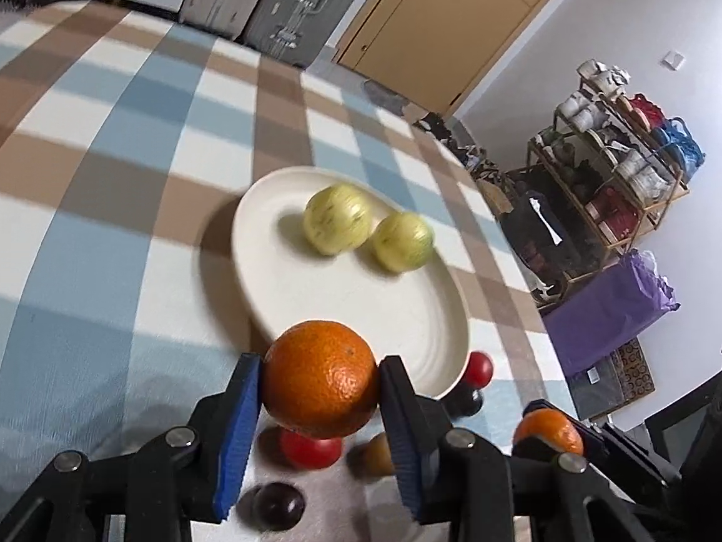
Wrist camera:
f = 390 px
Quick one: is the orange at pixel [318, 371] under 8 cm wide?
Yes
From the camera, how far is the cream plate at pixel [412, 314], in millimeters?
299 mm
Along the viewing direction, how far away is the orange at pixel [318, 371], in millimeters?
110 mm
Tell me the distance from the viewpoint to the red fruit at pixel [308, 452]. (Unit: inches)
6.5 in
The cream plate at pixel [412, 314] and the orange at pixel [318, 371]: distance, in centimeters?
20.3 cm
